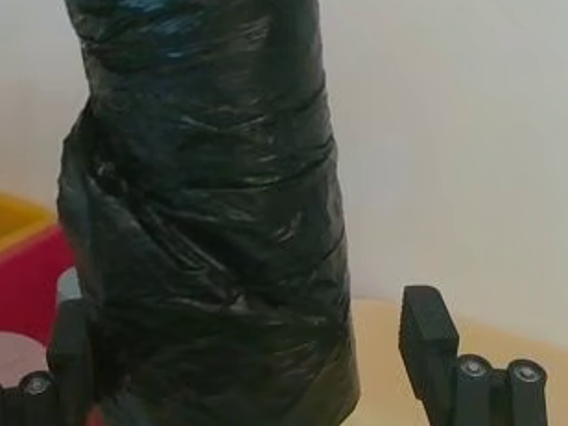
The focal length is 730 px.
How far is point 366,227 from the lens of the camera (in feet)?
1.437

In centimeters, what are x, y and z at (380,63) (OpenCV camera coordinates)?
(5.3, -8.3, 40.2)

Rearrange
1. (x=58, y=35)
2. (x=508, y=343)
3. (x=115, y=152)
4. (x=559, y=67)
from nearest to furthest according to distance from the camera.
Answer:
(x=115, y=152) → (x=559, y=67) → (x=508, y=343) → (x=58, y=35)

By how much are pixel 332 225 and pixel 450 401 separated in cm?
4.3

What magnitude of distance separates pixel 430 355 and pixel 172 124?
0.076m

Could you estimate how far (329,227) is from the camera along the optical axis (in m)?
0.151

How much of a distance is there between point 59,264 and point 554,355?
303mm

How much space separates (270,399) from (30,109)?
1.284 ft

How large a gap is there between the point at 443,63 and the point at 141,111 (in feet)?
0.946

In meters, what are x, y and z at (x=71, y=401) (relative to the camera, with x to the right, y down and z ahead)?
(-0.044, 0.038, 0.147)

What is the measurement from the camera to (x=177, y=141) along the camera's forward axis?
0.134m

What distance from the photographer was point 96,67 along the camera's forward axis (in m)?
0.134

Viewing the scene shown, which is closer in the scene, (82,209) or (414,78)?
(82,209)

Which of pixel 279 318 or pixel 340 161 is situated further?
pixel 340 161

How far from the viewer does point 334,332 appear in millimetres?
159

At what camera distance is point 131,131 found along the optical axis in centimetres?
13.6

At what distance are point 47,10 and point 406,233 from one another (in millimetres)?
270

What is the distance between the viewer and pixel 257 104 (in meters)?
0.132

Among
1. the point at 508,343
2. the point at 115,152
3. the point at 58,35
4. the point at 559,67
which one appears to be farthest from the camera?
the point at 58,35

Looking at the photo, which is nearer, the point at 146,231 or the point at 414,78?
the point at 146,231

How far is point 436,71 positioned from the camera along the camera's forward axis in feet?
1.294

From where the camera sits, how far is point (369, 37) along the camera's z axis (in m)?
0.399

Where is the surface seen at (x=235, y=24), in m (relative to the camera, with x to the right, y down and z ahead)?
(-0.009, -0.033, 0.125)
